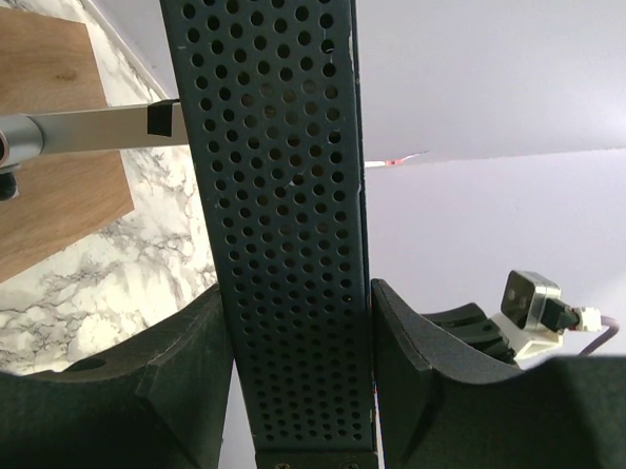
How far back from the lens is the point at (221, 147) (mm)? Approximately 104 mm.
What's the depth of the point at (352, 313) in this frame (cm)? It's 12.0 cm away.
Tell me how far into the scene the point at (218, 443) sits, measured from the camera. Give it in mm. 113 mm, roughly.
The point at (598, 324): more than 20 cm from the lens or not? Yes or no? yes
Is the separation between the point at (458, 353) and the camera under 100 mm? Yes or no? yes
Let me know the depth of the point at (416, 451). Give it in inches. The point at (416, 451) sits about 2.8 in away.
